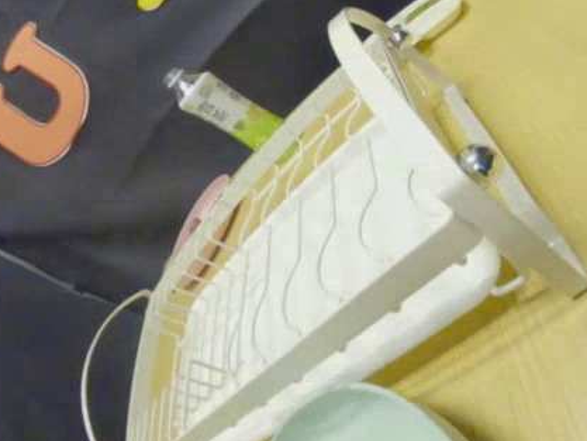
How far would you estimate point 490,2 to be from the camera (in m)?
0.451

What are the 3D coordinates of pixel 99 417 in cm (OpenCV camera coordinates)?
(-47.0, 43.7, 83.7)

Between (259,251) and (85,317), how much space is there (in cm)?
74.2

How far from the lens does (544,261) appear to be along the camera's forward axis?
0.131 metres

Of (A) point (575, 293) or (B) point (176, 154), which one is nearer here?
(A) point (575, 293)

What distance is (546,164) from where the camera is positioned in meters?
0.212

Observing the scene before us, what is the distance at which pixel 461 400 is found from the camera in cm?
16.1

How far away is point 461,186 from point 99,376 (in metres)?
1.014

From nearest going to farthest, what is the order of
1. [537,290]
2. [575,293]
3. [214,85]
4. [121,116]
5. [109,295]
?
[575,293] < [537,290] < [214,85] < [121,116] < [109,295]

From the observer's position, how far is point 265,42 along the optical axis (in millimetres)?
750

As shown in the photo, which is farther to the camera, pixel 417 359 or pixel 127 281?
pixel 127 281

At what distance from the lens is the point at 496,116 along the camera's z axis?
0.931 feet

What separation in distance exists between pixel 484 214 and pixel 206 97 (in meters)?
0.515

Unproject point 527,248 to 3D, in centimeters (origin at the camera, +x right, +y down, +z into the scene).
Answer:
(7.2, 0.9, 12.7)

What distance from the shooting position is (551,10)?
332mm

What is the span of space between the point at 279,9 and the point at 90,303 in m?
0.818

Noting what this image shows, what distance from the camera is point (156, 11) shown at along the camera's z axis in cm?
71.7

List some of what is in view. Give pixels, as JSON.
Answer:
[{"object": "dish rack", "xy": [311, 265]}]
